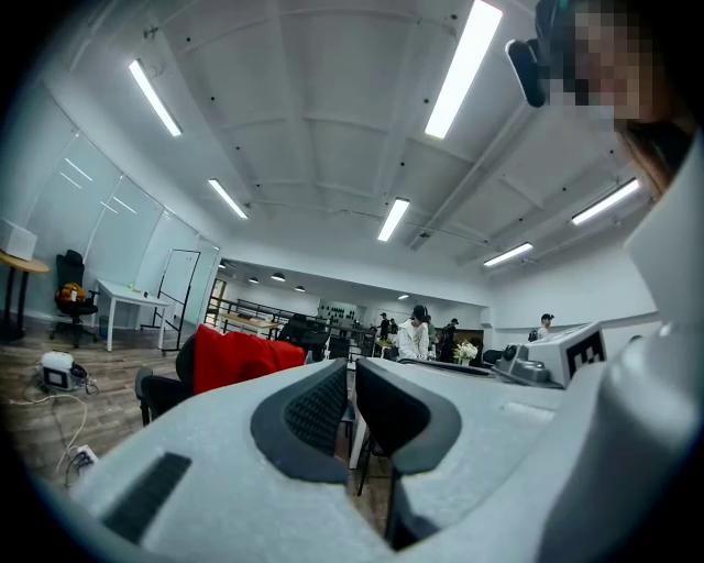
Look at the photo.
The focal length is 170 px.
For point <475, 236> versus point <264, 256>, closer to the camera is point <475, 236>.
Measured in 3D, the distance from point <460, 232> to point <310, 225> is 4.09 m.
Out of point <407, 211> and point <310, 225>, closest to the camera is point <407, 211>.
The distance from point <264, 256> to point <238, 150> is 2.81 m.
